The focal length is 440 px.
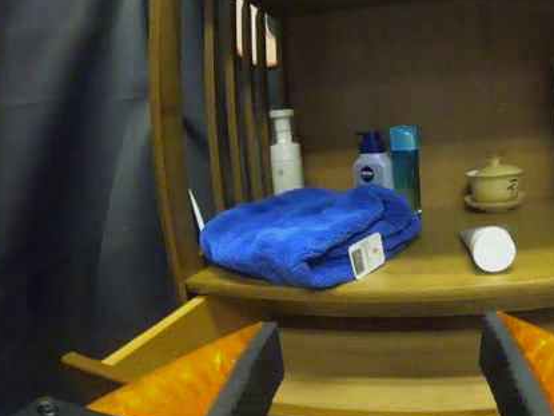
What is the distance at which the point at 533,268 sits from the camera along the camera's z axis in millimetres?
333

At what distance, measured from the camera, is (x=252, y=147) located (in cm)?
59.4

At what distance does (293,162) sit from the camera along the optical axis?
2.080 ft

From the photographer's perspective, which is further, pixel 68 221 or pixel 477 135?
pixel 68 221

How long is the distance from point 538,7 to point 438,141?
1.036 feet

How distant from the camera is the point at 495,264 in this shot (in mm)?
341

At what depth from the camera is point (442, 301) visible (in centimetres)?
33.5

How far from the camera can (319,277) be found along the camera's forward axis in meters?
0.356

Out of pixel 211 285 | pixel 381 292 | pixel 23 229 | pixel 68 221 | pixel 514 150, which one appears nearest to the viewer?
pixel 381 292

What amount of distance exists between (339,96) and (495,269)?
46.3 centimetres

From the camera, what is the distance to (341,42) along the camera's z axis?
682 millimetres

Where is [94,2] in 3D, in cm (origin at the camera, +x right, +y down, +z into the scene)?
(-60.0, -67.0, 111.4)

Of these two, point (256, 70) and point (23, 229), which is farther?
point (23, 229)

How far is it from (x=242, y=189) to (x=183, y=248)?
5.96 inches

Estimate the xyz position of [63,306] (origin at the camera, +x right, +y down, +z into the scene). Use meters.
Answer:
(-0.590, 0.316, 1.060)

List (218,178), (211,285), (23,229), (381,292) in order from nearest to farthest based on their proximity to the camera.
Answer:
(381,292), (211,285), (218,178), (23,229)

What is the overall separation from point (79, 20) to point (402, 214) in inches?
44.99

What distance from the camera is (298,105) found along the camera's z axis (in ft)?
2.403

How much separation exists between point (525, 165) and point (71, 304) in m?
1.145

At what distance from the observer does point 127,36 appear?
3.956 feet

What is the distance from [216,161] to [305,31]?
36.9cm

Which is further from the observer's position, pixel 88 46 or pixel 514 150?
pixel 88 46

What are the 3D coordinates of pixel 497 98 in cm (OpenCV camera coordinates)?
(34.5, -19.6, 60.7)
